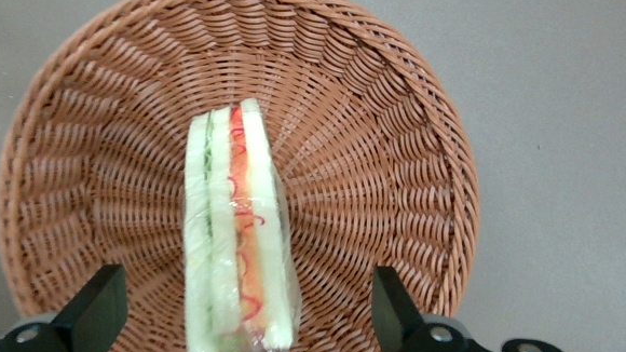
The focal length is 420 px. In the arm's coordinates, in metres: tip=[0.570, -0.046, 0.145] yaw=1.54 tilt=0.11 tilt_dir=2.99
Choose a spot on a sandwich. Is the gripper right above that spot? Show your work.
Sandwich: at (239, 230)
Going straight down, the gripper lands at: (257, 238)
Gap right in the image ≈ -0.009 m
Gap up in the image ≈ 0.003 m
Image right, in the arm's axes = (cos(yaw), sin(yaw)) = (cos(1.54), sin(1.54)) = (0.031, 1.000)
Image up, in the arm's axes = (-sin(yaw), cos(yaw)) = (-1.000, 0.031)
Move = gap right * image right + gap up * image up = -0.009 * (0.031, 1.000) + 0.003 * (-1.000, 0.031) = (-0.003, -0.009) m
Target = tip + move = (0.570, -0.046) + (-0.003, -0.009) = (0.567, -0.055) m
Distance to move = sqrt((-0.003)^2 + (-0.009)^2) = 0.009 m
Lined up (within 0.02 m)? 0.009 < 0.02, so yes
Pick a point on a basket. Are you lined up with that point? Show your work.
Basket: at (389, 90)
Going straight down, the gripper lands at: (257, 238)
Gap right in the image ≈ 0.082 m
Gap up in the image ≈ 0.077 m
Image right, in the arm's axes = (cos(yaw), sin(yaw)) = (cos(1.54), sin(1.54)) = (0.031, 1.000)
Image up, in the arm's axes = (-sin(yaw), cos(yaw)) = (-1.000, 0.031)
Move = gap right * image right + gap up * image up = 0.082 * (0.031, 1.000) + 0.077 * (-1.000, 0.031) = (-0.074, 0.084) m
Target = tip + move = (0.570, -0.046) + (-0.074, 0.084) = (0.496, 0.038) m
Distance to move = sqrt((-0.074)^2 + 0.084^2) = 0.112 m
Lined up (within 0.02 m)? 0.112 >= 0.02, so no
